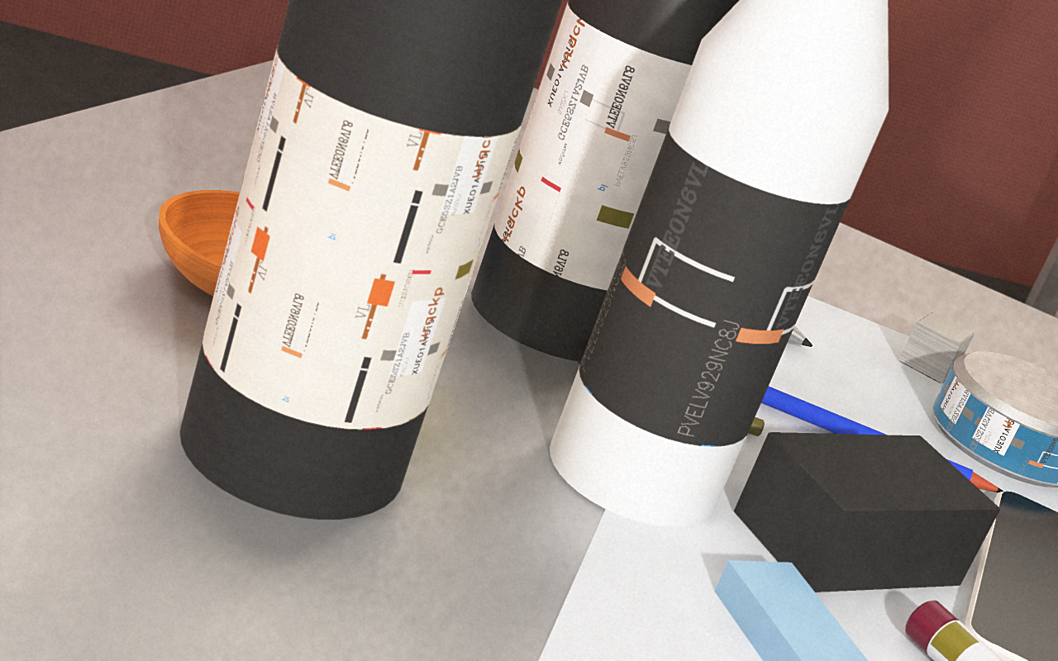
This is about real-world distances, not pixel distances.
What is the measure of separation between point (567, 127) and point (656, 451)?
171mm

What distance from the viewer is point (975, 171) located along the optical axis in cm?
405.7

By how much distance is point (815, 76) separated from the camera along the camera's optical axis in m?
0.56

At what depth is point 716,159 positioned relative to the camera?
57.9 centimetres

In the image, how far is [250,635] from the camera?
49.9 cm

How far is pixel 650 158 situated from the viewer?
71.0 centimetres

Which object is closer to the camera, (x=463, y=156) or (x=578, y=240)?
(x=463, y=156)

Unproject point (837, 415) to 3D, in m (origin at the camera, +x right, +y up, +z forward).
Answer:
(0.153, -0.042, 0.771)

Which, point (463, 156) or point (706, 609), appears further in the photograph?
point (706, 609)

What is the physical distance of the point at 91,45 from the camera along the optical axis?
11.831ft

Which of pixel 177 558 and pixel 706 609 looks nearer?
pixel 177 558

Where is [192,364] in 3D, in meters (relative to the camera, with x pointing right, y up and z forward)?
(-0.138, -0.014, 0.638)

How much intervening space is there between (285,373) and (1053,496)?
435mm

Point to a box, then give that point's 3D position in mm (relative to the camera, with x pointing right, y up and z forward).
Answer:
(864, 511), at (133, -72, 617)

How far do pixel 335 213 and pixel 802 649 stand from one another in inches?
9.02

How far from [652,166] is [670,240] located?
122 millimetres

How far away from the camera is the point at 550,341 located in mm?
750

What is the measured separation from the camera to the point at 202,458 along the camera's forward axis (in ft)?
1.87
